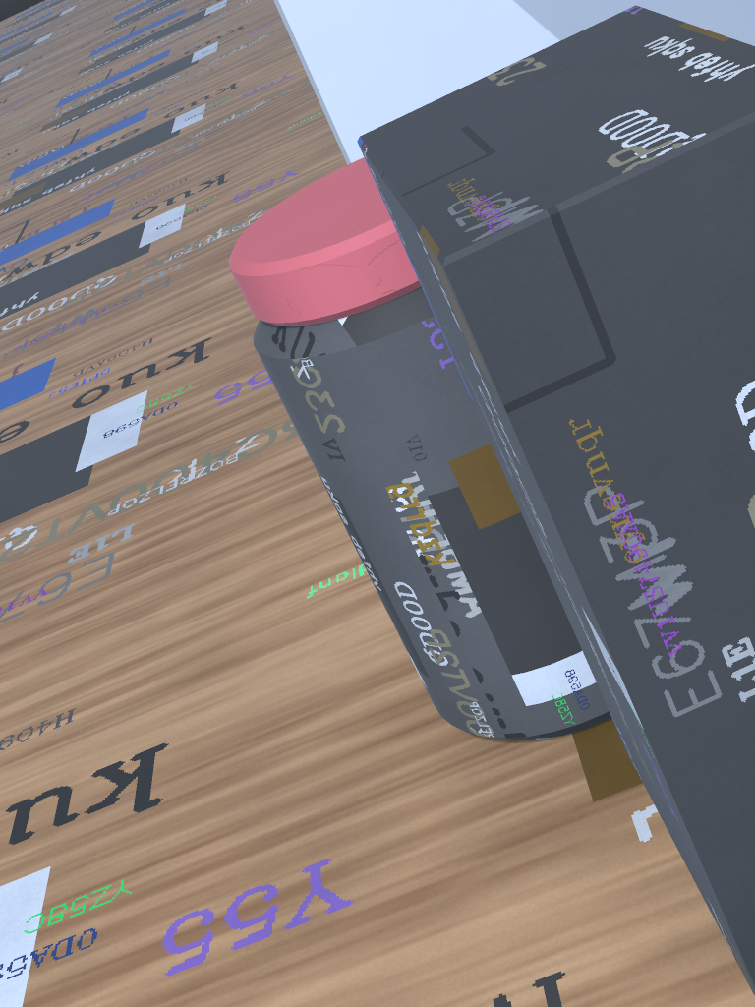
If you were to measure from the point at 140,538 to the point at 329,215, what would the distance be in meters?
0.264

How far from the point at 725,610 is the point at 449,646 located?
0.130m

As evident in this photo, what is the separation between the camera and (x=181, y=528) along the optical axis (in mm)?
562

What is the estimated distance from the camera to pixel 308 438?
0.340m

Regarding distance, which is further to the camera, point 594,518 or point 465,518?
point 465,518

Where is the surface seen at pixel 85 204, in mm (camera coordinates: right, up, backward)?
(-221, 227, -1179)

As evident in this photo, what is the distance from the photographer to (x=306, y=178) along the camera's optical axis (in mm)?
948

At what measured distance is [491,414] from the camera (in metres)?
0.254

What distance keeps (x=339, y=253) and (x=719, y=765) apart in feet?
0.419

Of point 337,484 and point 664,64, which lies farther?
point 337,484

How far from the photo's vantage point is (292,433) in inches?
23.48

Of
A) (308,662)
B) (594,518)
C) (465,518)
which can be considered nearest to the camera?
(594,518)

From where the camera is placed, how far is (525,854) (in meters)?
0.331

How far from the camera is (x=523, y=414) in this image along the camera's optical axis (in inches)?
8.27

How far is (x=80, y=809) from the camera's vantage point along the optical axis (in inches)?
16.67

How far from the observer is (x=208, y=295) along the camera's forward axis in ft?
2.670

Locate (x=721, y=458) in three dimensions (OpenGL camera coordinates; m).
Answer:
(0.048, 0.006, -0.217)

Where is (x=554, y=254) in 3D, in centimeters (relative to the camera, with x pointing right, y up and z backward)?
(2.3, 3.2, -20.2)

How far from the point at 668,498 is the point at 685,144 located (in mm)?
49

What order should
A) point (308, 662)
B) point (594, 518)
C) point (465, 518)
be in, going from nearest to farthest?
point (594, 518) → point (465, 518) → point (308, 662)

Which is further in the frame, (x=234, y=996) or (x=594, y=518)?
(x=234, y=996)

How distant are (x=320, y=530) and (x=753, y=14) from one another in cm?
24.7
